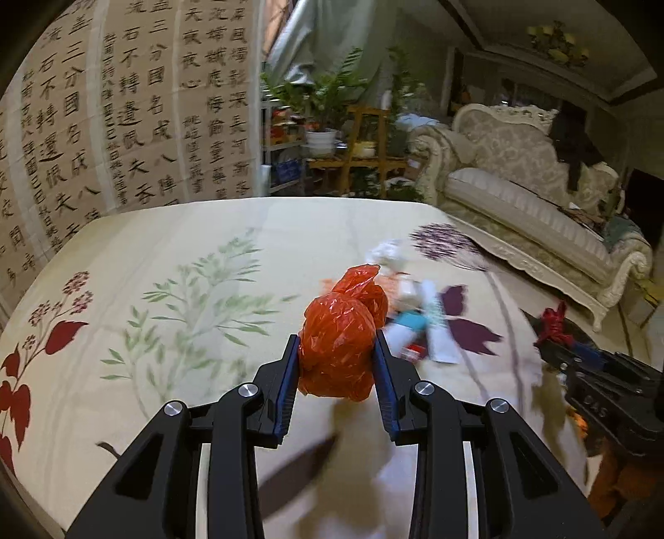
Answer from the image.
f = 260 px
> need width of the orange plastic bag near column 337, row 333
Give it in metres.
Approximately 0.03 metres.
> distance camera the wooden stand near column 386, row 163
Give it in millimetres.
It's 1191 millimetres away.
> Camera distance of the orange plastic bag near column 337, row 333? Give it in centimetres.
11 centimetres.
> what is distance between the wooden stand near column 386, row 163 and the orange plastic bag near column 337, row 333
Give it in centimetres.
~127 centimetres
